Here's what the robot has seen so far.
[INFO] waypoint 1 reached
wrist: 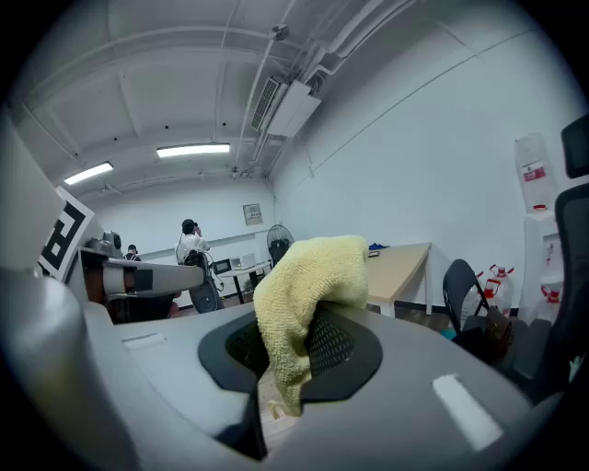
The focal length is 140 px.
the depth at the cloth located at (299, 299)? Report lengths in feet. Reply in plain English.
Close to 0.3 ft.
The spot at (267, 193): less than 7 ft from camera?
No.
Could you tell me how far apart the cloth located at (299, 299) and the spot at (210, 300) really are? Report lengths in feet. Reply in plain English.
Close to 6.9 ft.
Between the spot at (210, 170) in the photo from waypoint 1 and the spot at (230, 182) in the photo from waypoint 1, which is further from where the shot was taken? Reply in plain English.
The more distant is the spot at (230, 182) in the photo from waypoint 1.
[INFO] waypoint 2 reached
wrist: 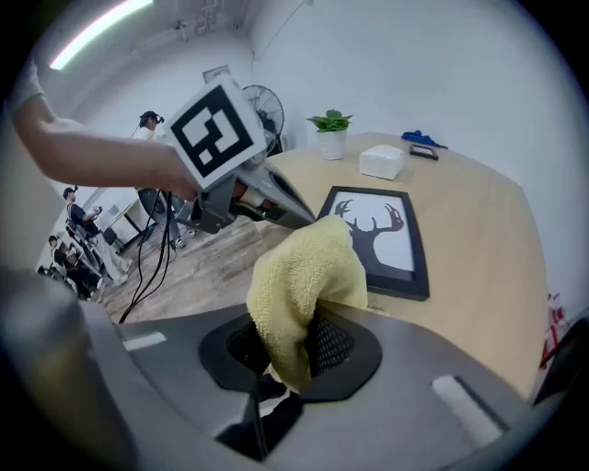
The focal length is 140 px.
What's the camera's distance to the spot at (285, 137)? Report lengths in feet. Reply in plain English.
It's about 6.7 ft away.
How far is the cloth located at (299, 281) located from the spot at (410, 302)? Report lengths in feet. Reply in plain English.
Approximately 0.4 ft.
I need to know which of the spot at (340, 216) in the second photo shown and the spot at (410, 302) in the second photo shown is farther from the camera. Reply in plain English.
The spot at (340, 216) in the second photo shown is more distant.
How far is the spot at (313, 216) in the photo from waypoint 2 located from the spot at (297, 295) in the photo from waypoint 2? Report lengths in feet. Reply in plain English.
Somewhere around 0.4 ft.
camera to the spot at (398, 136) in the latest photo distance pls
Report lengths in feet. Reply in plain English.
2.1 ft or so.
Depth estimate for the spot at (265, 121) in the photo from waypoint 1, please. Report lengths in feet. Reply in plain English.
Depth: 5.7 ft.
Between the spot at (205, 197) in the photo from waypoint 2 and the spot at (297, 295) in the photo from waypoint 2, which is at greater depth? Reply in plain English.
The farther one is the spot at (205, 197) in the photo from waypoint 2.
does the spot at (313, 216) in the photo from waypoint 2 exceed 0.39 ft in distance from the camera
Yes.
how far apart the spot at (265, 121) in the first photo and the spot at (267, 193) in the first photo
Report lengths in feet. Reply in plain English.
~7.1 ft
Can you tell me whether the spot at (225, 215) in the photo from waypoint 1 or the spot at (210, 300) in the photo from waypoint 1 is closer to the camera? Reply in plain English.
The spot at (210, 300) in the photo from waypoint 1 sits closer.
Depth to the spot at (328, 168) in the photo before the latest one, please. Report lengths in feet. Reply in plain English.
Approximately 6.4 ft.
